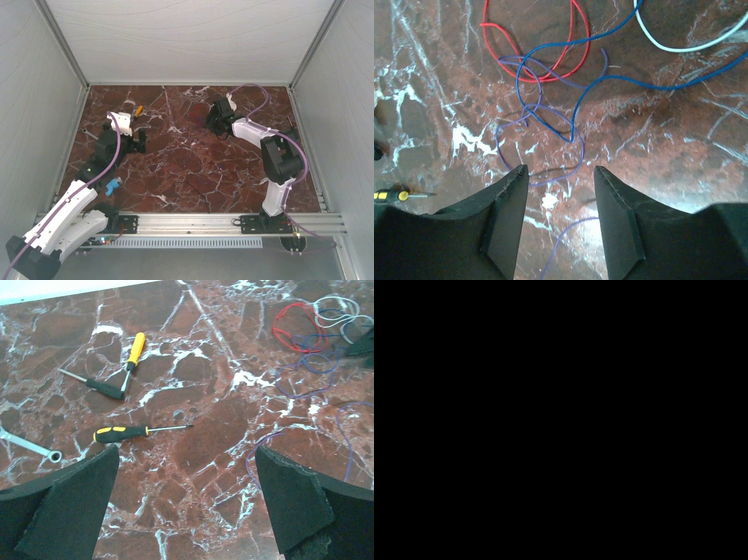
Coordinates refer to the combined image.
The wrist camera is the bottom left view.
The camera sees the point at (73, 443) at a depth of 37.3 cm.
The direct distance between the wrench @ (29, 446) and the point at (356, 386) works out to 56.6 cm.
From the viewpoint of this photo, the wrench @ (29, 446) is 37.0 cm away.
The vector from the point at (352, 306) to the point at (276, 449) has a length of 36.5 cm.
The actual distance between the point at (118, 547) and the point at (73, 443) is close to 17.6 cm.
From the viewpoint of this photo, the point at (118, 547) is 31.5 cm away.
